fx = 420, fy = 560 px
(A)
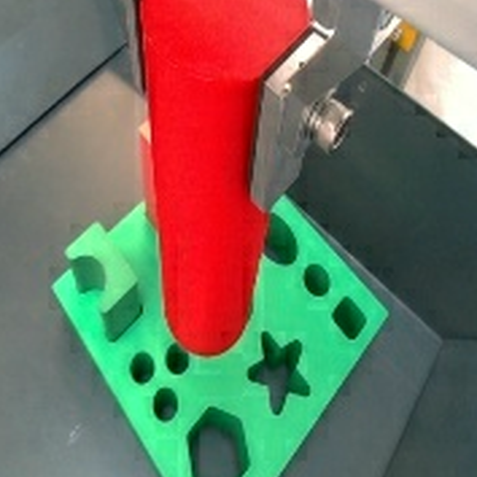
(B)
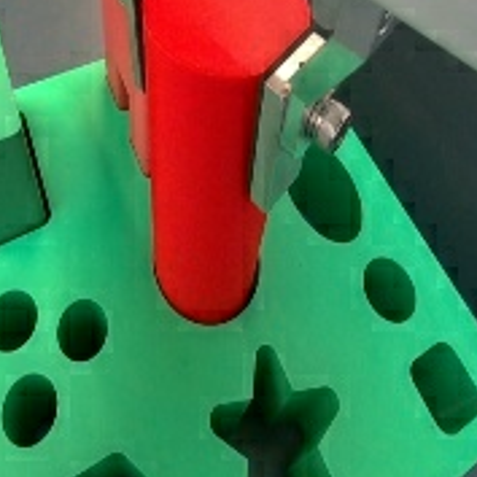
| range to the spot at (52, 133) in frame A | 512 millimetres. |
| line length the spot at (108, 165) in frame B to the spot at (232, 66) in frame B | 127 millimetres. |
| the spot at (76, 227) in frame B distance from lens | 200 millimetres. |
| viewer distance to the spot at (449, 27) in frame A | 68 millimetres. |
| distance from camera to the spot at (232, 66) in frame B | 110 millimetres. |
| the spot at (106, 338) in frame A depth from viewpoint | 375 millimetres. |
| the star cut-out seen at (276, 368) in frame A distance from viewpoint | 426 millimetres. |
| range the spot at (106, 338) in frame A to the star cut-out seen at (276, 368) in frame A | 166 millimetres. |
